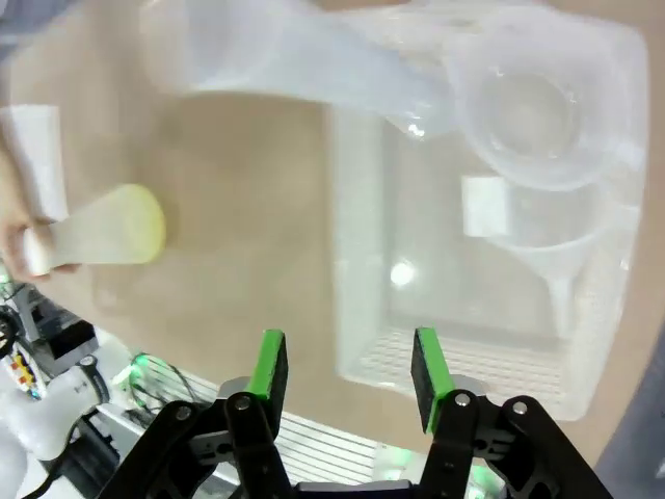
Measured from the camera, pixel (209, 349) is 501 mm away.
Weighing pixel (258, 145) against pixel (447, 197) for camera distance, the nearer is pixel (447, 197).
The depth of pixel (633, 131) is 225 mm.
